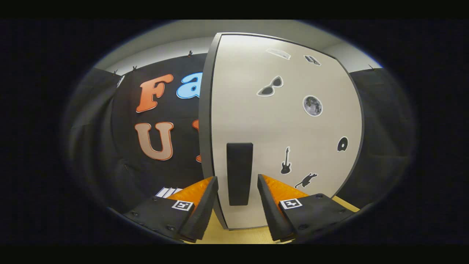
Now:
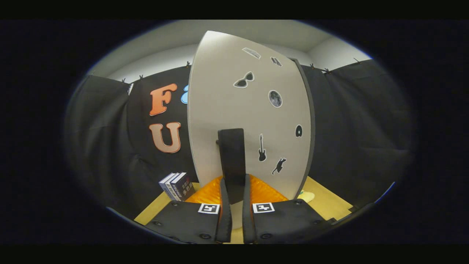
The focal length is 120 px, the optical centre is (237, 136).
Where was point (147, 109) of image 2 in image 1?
[134, 105]
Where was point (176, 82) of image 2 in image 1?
[173, 73]
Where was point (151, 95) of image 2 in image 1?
[141, 88]
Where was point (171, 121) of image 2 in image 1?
[161, 121]
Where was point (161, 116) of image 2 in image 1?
[149, 114]
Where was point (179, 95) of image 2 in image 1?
[174, 88]
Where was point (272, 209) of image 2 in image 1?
on the gripper
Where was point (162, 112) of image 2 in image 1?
[152, 108]
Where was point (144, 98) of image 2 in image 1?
[133, 92]
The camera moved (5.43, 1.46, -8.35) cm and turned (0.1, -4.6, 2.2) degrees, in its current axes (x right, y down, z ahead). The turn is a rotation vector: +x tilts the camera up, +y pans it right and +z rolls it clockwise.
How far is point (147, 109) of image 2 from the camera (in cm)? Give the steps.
Match in image 1: (134, 105)
Lens distortion: too large to triangulate
Depth by eye: about 82.9 cm
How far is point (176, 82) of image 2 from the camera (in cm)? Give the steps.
Match in image 1: (173, 73)
Lens distortion: too large to triangulate
Depth by eye: about 80.8 cm
